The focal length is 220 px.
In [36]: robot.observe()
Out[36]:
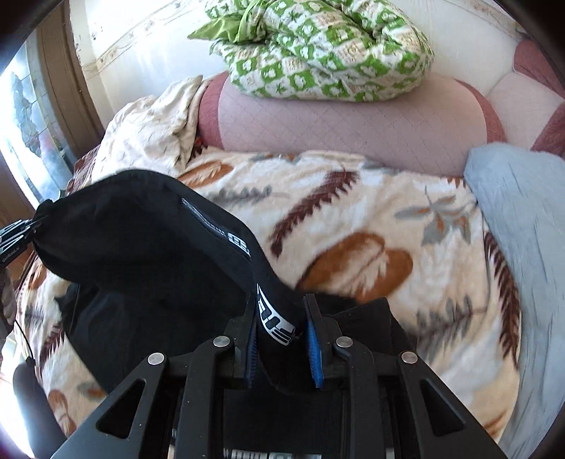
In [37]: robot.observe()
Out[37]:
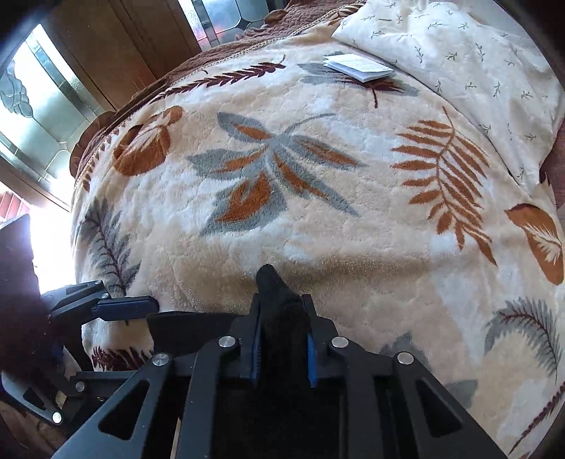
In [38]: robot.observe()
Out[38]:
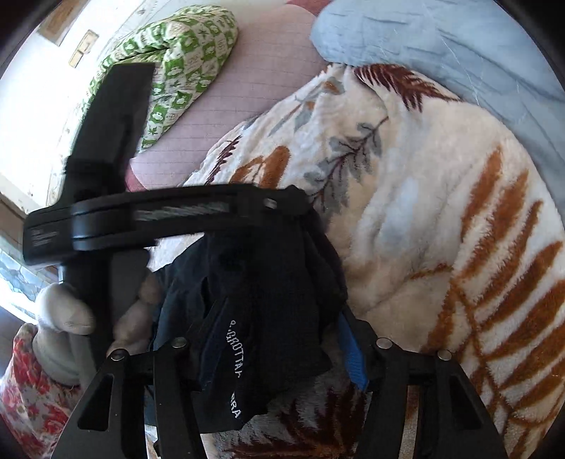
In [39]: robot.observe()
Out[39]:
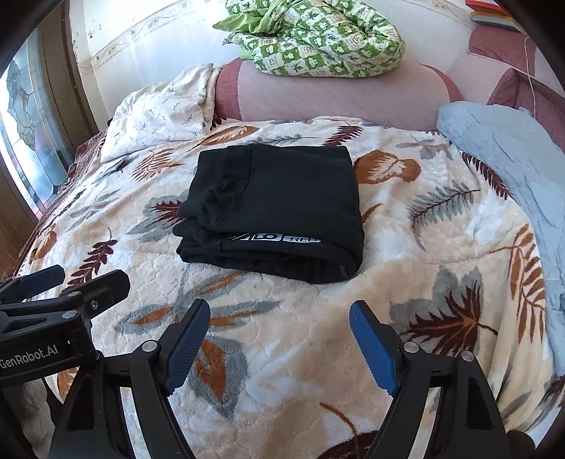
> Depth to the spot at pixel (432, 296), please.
about 163 mm
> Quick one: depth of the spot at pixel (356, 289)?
about 161 mm
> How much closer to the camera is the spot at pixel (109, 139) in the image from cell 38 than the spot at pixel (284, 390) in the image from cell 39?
62 mm
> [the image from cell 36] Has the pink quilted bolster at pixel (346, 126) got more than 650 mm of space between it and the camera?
no
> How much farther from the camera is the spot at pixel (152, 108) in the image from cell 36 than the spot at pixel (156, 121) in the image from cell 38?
68 mm
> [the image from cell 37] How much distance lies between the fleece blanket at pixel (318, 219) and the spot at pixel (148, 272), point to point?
about 131 mm
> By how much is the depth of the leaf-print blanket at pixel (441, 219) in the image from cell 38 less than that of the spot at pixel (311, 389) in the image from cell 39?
54 mm
